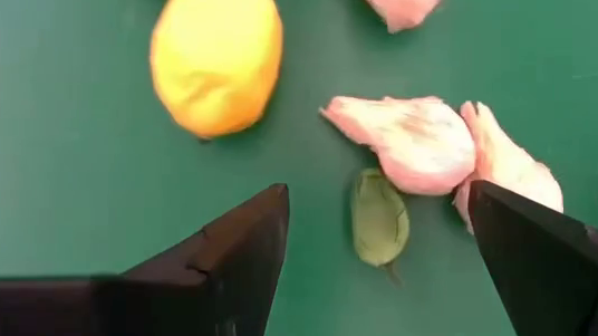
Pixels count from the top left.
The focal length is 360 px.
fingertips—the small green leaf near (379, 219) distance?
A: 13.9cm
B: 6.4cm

B: 6.4cm

